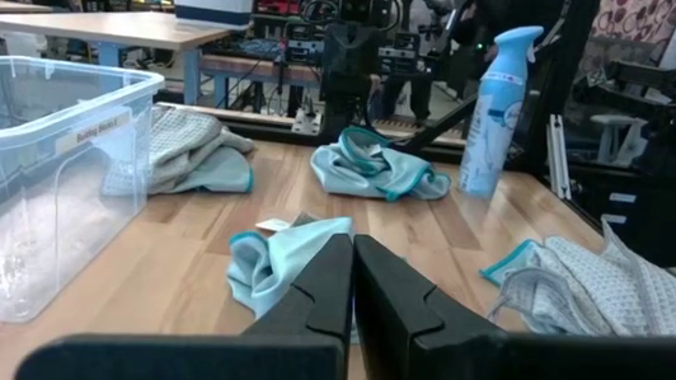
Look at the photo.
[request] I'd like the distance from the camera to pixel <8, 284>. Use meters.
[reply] Somewhere near 0.271 m.
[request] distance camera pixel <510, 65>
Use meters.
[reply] I'd estimate 0.562 m.
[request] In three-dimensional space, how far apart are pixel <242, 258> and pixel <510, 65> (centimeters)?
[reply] Just about 44.6 cm.
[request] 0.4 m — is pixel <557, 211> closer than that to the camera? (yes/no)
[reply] No
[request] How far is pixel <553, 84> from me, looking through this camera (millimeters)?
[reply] The camera is 716 mm from pixel <553, 84>.
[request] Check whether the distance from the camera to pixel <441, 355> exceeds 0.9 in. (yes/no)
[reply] Yes
